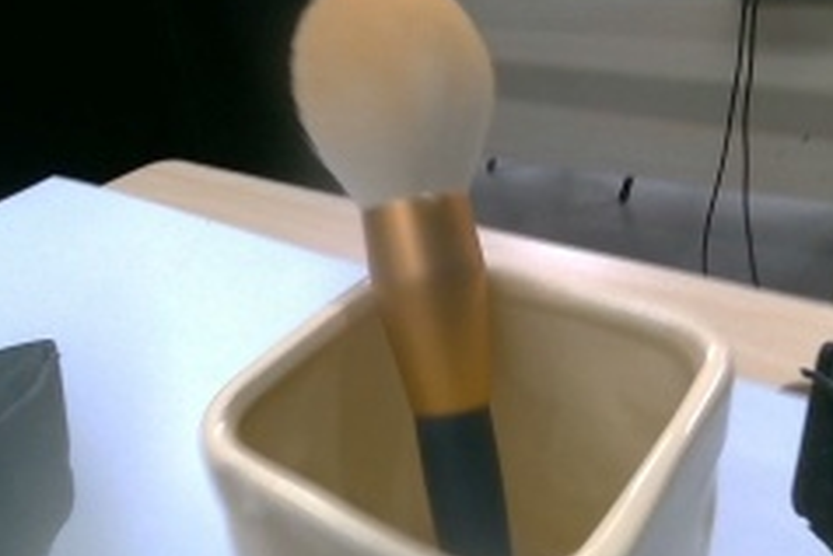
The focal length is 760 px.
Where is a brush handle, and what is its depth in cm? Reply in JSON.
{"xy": [453, 435], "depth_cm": 16.1}
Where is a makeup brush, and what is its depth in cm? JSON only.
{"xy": [393, 68], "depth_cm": 14.9}
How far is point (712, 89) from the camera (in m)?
1.264
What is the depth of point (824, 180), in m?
1.245
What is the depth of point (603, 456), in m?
0.175
